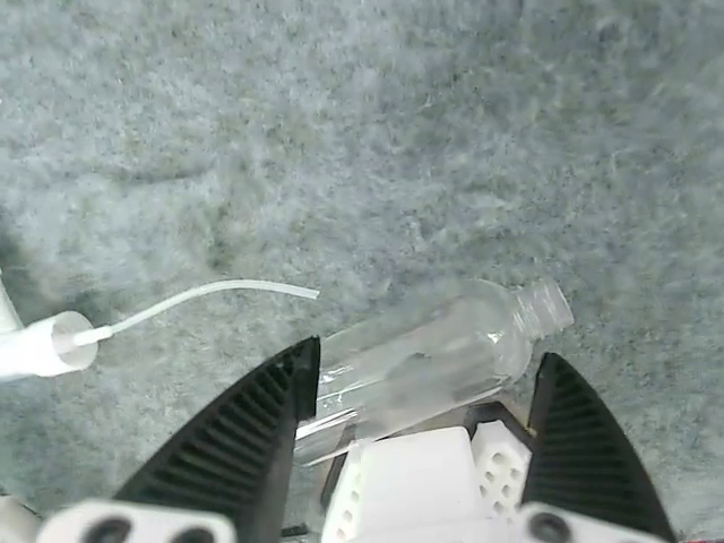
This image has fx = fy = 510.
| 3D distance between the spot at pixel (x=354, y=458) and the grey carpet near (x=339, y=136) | 0.136m |
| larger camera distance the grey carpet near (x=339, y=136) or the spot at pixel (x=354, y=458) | the spot at pixel (x=354, y=458) |
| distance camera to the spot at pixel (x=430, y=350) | 0.218m |
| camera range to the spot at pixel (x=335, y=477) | 0.238m |
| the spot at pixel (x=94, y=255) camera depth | 0.211m |
